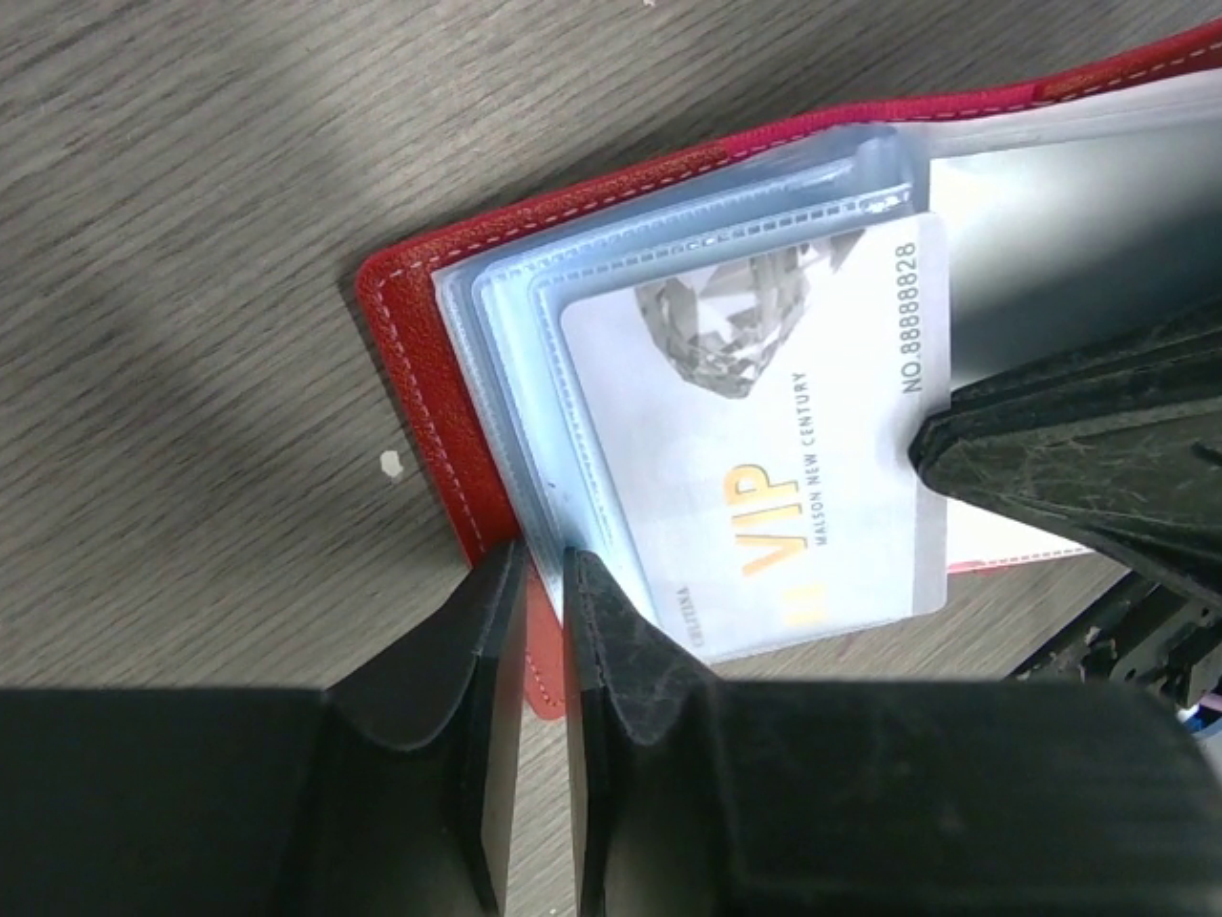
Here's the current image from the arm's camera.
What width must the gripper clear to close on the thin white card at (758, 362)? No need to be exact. 5 cm.
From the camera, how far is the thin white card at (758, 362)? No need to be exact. 12 cm.
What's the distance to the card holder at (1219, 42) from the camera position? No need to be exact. 11 cm.
